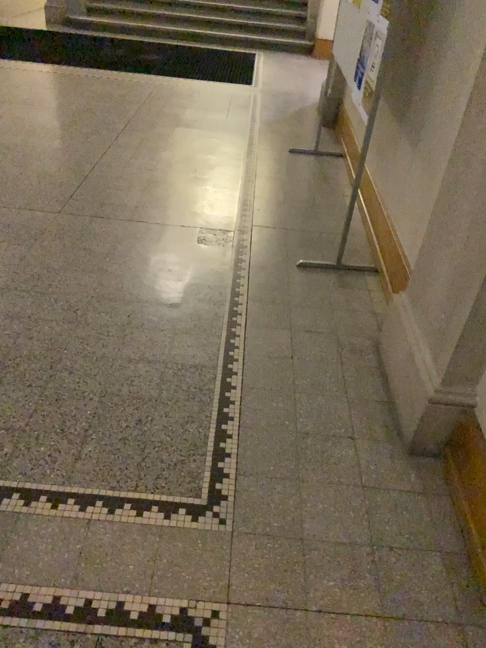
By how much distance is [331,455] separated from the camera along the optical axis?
1785 millimetres

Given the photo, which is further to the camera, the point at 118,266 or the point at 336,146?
the point at 336,146

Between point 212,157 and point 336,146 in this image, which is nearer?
point 212,157

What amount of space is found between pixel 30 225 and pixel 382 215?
6.23 feet

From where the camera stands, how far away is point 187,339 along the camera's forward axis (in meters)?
2.23

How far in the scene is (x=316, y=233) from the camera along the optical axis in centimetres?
317

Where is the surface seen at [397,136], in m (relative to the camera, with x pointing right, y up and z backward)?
(0.80, 0.93, -2.77)

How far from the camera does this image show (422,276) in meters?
1.90

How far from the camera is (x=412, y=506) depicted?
1.64 meters

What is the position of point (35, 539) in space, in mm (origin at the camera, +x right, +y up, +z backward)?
(-560, -602, -1451)

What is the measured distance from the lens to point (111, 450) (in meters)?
1.72

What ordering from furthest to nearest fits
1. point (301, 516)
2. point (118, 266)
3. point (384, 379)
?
point (118, 266) > point (384, 379) > point (301, 516)

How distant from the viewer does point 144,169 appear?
3742mm

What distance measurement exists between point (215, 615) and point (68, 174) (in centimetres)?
299

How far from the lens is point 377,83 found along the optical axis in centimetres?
238

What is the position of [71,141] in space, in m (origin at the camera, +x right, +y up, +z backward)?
(-1.31, 1.34, -4.09)

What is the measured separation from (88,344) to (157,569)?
1004 millimetres

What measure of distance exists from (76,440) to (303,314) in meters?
1.17

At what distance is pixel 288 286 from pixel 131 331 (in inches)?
32.9

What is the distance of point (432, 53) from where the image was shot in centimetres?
247

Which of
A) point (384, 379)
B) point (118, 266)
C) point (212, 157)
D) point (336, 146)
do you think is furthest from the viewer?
point (336, 146)

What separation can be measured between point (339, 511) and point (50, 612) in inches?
32.5
